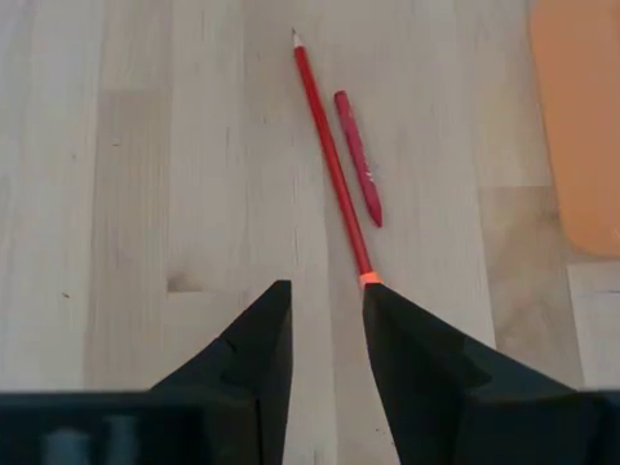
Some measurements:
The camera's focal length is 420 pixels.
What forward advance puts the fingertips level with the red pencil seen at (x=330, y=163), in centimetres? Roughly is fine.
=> approximately 16 cm
